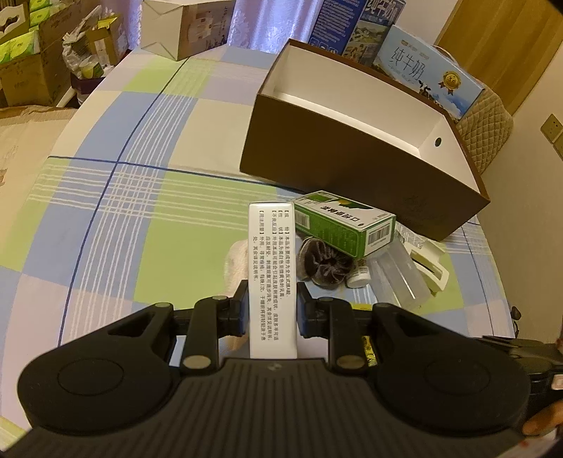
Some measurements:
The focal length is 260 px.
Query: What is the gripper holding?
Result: A white box with printed text
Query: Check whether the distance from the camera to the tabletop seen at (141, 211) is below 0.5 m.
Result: yes
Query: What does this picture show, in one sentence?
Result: A black gripper holds a white box covered in printed text above a checked cloth, with an open brown box and various other items nearby.
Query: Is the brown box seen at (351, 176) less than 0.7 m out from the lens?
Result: yes
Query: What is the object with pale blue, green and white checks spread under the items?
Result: A tablecloth
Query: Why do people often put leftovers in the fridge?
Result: The cold slows the growth of bacteria, so the food keeps longer.
